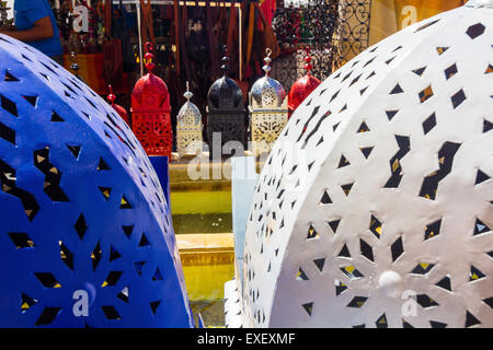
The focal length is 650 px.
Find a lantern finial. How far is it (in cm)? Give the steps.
Position in the image: (225, 60)
Edge pixels: (225, 45), (225, 76)
Size in pixels = 76 − 45 = 31 px
Physical size ≈ 13.2 cm
Distance = focal length × physical size / size in pixels = 650 × 13.2 / 31 = 276.8 cm
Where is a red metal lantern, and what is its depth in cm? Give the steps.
Position in the image: (151, 112)
Edge pixels: (146, 43), (157, 154)
Size in pixels = √((157 − 146)² + (154 − 43)²) = 112 px
Physical size ≈ 46.8 cm
Distance = focal length × physical size / size in pixels = 650 × 46.8 / 112 = 271.6 cm
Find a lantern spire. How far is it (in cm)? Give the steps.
Position in the image: (149, 57)
Edge pixels: (149, 42), (149, 72)
Size in pixels = 72 − 42 = 30 px
Physical size ≈ 12.8 cm
Distance = focal length × physical size / size in pixels = 650 × 12.8 / 30 = 277.3 cm
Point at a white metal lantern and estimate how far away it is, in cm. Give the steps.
Position in the image: (266, 111)
Edge pixels: (263, 152), (270, 49)
Size in pixels = √((270 − 263)² + (152 − 49)²) = 103 px
Physical size ≈ 44.5 cm
Distance = focal length × physical size / size in pixels = 650 × 44.5 / 103 = 280.8 cm
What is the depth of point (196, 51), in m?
3.70
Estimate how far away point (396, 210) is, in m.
1.32
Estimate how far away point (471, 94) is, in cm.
132.3
